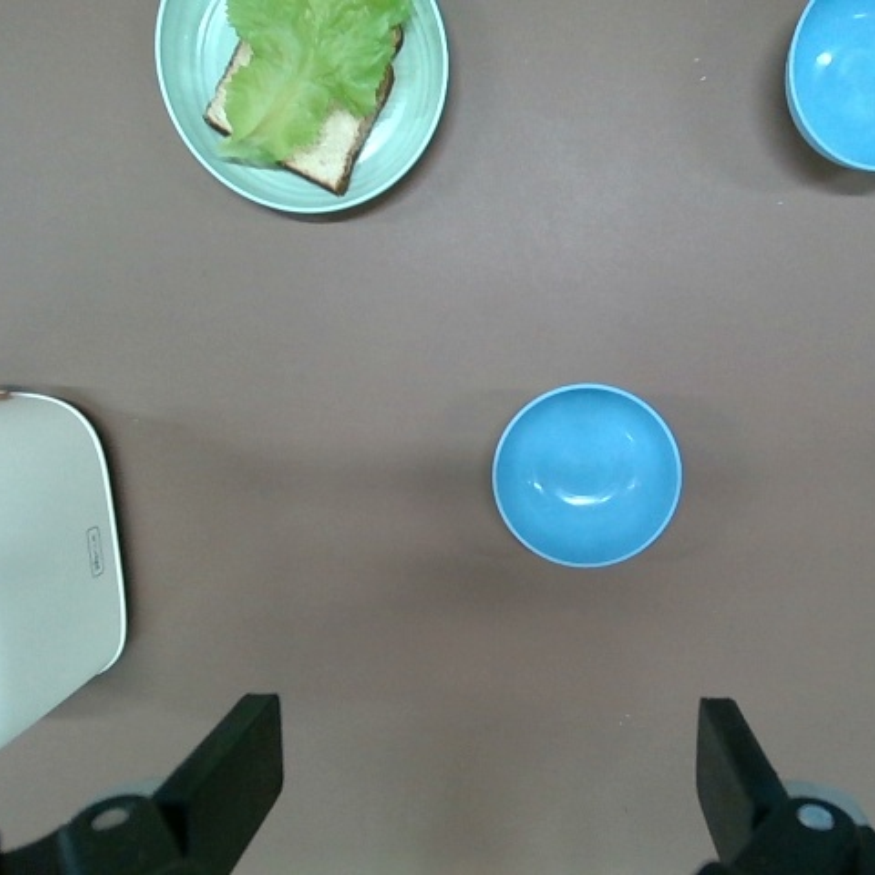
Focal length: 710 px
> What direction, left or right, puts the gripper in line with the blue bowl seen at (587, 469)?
right
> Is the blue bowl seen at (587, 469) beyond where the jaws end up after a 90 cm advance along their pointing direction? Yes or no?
no
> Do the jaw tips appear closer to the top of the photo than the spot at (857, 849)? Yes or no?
yes
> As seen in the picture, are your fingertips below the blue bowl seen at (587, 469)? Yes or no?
yes
